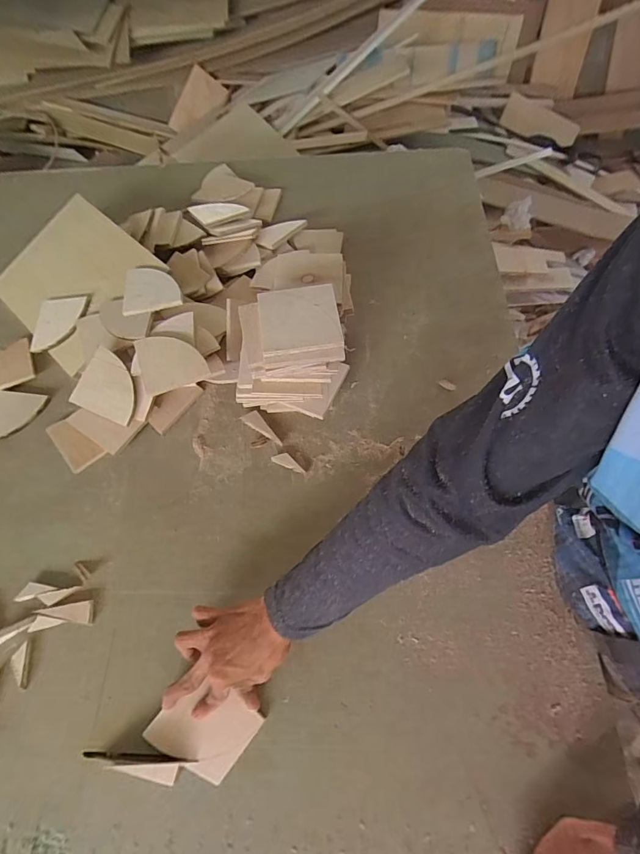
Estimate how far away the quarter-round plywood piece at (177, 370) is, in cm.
65.3
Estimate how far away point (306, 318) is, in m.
0.545
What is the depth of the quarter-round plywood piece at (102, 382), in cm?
66.2
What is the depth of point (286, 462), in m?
0.642
